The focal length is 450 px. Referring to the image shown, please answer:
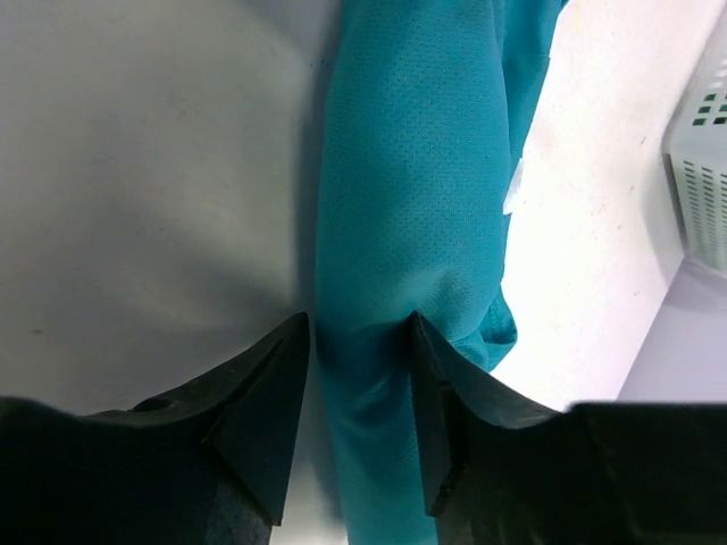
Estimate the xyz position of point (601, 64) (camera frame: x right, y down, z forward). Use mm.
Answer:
(120, -108, 231)

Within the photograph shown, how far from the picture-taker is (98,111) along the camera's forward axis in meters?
0.091

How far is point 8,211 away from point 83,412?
52 millimetres

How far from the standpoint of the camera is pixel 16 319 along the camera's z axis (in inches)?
3.69

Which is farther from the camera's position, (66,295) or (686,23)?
(686,23)

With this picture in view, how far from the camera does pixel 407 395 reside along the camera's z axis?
0.151m

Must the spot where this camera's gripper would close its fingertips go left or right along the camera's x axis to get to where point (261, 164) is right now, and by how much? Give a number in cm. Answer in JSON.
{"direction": "left", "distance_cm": 2.5}

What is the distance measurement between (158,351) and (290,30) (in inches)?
3.57

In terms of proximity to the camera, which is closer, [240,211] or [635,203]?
[240,211]

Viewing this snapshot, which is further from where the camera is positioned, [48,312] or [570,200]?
[570,200]

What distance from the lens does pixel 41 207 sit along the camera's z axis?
0.090 metres

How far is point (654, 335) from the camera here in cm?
59.2

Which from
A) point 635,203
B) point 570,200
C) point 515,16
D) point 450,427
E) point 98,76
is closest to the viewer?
point 450,427

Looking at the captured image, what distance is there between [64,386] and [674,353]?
26.18 inches

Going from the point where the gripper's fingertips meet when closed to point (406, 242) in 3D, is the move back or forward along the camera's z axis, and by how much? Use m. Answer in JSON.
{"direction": "back", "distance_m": 0.021}

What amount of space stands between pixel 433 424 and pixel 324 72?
0.096 meters

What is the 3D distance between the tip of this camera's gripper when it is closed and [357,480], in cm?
5.7

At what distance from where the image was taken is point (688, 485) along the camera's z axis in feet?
0.099

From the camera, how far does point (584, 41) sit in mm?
211

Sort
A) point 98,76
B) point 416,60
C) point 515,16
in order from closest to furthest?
point 98,76 → point 416,60 → point 515,16

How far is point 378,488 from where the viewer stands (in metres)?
0.155

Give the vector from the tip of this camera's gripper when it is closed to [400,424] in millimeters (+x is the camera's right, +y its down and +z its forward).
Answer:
(15, 33, 1)

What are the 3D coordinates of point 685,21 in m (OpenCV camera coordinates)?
(0.205, -0.163, 0.290)

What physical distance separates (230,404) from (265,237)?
0.204 feet

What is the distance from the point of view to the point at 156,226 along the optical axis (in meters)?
0.107

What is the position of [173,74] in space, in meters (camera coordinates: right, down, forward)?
(-0.044, -0.043, 0.098)

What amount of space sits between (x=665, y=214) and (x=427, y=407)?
1.394 ft
